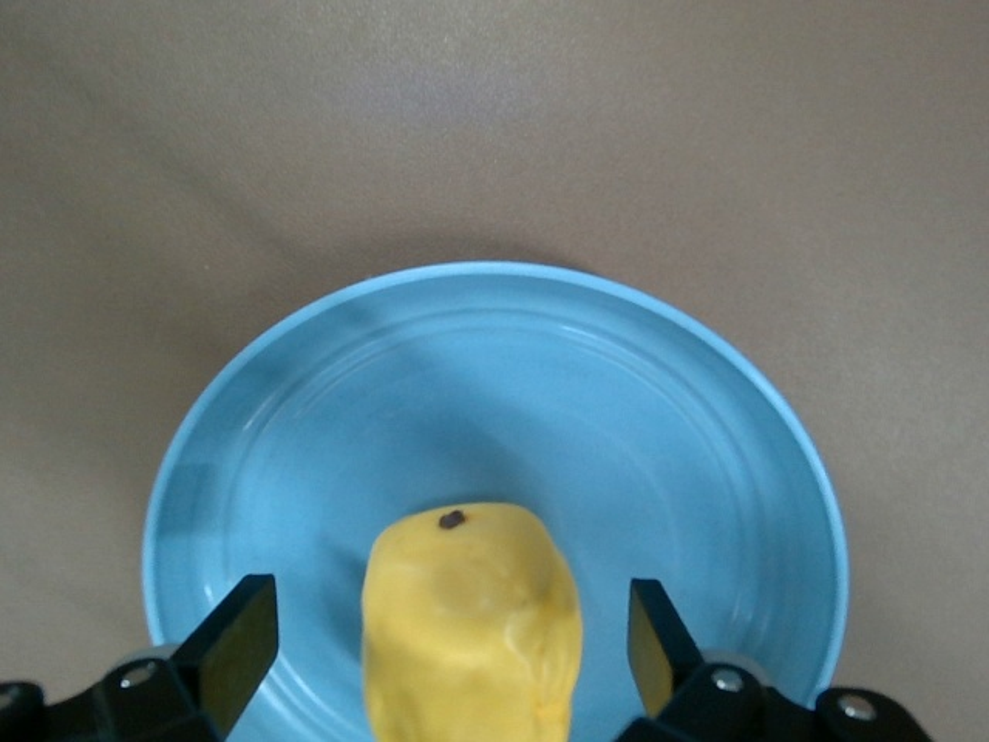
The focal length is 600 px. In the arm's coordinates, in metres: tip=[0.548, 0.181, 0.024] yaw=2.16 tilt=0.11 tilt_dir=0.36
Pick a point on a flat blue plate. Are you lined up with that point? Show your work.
Flat blue plate: at (495, 373)
Going straight down, the gripper lands at: (459, 591)
Error right in the image ≈ 0.010 m
Error up in the image ≈ 0.058 m
Image right, in the arm's axes = (cos(yaw), sin(yaw)) = (cos(2.16), sin(2.16)) = (-0.556, 0.831)
Image up, in the arm's axes = (-sin(yaw), cos(yaw)) = (-0.831, -0.556)
Move = error right × image right + error up × image up = 0.010 × (-0.556, 0.831) + 0.058 × (-0.831, -0.556) = (-0.054, -0.024) m
New position = tip + move = (0.548, 0.181) + (-0.054, -0.024) = (0.494, 0.157) m
Length of the move = √((-0.054)² + (-0.024)²) = 0.059 m
Lined up (within 0.02 m)? 0.059 ≥ 0.02, so no
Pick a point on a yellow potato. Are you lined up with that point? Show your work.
Yellow potato: at (472, 617)
Going straight down, the gripper lands at: (459, 591)
Error right in the image ≈ 0.005 m
Error up in the image ≈ 0.009 m (measured in the arm's xy plane; from this camera angle, the point appears below the landing spot)
Image right, in the arm's axes = (cos(yaw), sin(yaw)) = (cos(2.16), sin(2.16)) = (-0.556, 0.831)
Image up, in the arm's axes = (-sin(yaw), cos(yaw)) = (-0.831, -0.556)
Move = error right × image right + error up × image up = 0.005 × (-0.556, 0.831) + 0.009 × (-0.831, -0.556) = (-0.010, -0.001) m
New position = tip + move = (0.548, 0.181) + (-0.010, -0.001) = (0.538, 0.180) m
Length of the move = √((-0.010)² + (-0.001)²) = 0.010 m
Lined up (within 0.02 m)? 0.010 < 0.02, so yes
